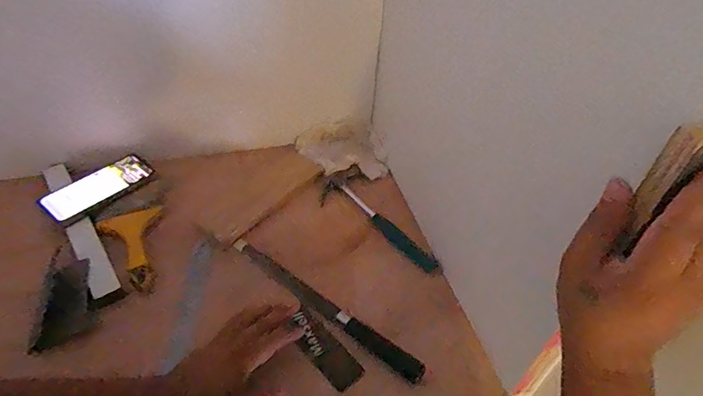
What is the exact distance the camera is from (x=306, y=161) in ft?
2.658

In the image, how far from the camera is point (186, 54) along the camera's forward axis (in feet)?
2.403

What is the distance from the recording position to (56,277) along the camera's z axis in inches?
23.65

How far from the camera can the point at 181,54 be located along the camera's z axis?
0.728 meters

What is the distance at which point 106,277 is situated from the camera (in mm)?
601

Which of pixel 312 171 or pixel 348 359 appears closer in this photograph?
pixel 348 359

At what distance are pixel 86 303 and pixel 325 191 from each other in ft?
1.268

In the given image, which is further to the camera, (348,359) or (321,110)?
(321,110)

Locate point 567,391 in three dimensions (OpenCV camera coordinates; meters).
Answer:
(0.159, 0.142, 0.321)

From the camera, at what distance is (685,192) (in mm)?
254

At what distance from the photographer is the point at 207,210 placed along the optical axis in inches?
28.11

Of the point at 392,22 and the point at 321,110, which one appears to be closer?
the point at 392,22

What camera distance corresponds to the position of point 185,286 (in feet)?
2.001

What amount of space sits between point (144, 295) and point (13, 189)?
372 mm

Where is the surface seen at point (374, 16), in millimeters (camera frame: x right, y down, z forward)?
(40, -319, 768)

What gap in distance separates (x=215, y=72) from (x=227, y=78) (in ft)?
0.075

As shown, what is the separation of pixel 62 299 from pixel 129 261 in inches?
3.58

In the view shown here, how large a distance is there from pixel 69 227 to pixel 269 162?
336mm

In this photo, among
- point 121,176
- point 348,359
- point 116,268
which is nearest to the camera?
point 348,359

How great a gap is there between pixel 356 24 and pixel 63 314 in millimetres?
636

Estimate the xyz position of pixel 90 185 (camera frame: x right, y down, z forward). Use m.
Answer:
(-0.430, -0.020, 0.719)

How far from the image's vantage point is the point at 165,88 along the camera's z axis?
0.766 meters

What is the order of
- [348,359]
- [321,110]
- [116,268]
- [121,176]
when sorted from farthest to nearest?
[321,110] → [121,176] → [116,268] → [348,359]
